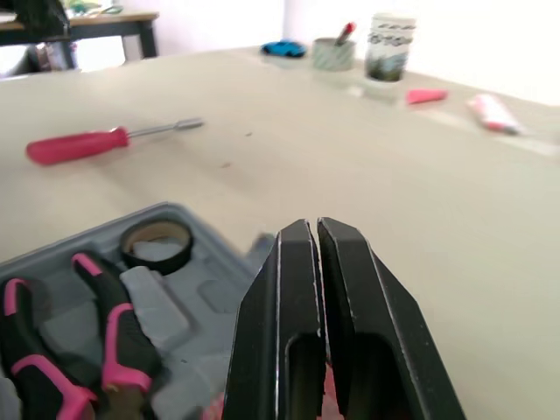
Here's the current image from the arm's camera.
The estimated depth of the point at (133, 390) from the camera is 0.131 m.
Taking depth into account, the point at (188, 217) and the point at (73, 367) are 0.102 m apart.
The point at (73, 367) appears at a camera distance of 0.149 m.
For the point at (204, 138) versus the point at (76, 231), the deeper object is the point at (204, 138).
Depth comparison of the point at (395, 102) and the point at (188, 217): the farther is the point at (395, 102).
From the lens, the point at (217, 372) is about 0.142 m away.
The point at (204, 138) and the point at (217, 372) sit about 0.266 m from each other.
